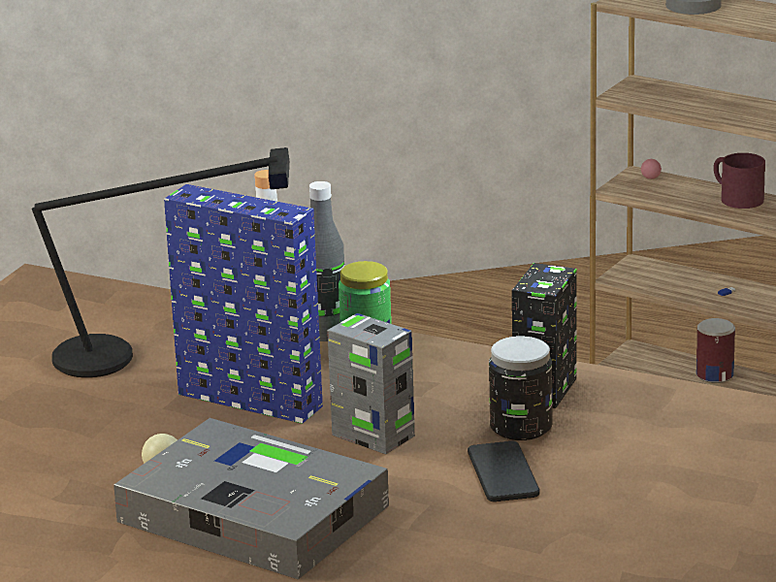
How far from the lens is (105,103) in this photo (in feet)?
18.69

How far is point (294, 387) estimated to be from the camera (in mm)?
3459

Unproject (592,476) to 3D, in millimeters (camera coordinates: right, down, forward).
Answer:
(263, 240, 3323)

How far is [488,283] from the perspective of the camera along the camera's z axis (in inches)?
236.18

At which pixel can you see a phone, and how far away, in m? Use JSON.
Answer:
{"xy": [503, 471], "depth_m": 3.325}

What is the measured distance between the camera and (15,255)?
579.9 centimetres

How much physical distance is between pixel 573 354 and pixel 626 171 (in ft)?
5.15

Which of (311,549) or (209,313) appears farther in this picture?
(209,313)

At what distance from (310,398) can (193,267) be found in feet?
0.78

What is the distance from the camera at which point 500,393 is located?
133.59 inches

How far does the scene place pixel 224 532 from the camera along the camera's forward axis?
3155 millimetres

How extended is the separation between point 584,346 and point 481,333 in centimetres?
23.9

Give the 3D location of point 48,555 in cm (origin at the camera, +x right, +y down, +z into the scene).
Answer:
(-42.1, 32.7, 318.7)

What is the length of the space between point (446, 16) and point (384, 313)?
2269 mm

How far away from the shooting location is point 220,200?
3.43 m

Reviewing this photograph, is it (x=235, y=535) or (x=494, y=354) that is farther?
(x=494, y=354)

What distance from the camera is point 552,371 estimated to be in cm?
347.2

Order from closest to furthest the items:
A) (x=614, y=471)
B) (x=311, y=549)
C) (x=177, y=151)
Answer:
(x=311, y=549), (x=614, y=471), (x=177, y=151)
